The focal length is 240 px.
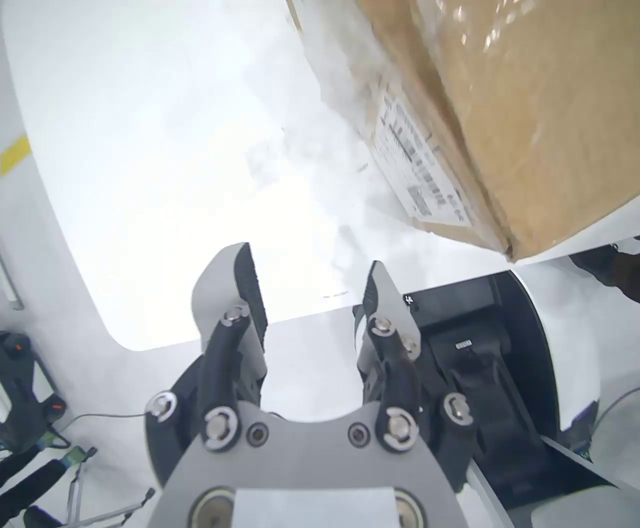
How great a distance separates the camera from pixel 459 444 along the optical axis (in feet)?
0.213

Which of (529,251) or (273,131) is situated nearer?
(529,251)

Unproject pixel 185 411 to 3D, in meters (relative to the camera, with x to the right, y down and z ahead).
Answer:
(-0.038, 0.044, 0.070)

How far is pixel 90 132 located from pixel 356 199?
1.163 ft

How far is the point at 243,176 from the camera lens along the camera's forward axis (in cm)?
27.4

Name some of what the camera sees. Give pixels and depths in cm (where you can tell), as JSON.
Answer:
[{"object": "white counter", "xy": [149, 175], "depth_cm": 29.2}, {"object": "brown cardboard box", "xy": [524, 125], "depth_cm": 8.8}, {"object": "white printed label", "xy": [419, 165]}]

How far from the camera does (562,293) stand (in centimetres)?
50.6

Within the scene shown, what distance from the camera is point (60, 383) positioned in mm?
1275

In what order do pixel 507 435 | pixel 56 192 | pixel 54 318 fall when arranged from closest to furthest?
pixel 56 192 → pixel 507 435 → pixel 54 318

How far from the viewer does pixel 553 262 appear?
503 millimetres

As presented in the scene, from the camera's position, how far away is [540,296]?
509 millimetres

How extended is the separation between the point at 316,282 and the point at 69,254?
55.42 inches

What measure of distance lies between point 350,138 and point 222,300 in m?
0.225

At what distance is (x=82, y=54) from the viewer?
0.267 meters

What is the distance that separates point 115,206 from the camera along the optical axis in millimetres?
309

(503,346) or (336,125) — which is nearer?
(336,125)

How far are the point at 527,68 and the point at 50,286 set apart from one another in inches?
70.18

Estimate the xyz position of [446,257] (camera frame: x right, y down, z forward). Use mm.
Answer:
(150, -10, 263)
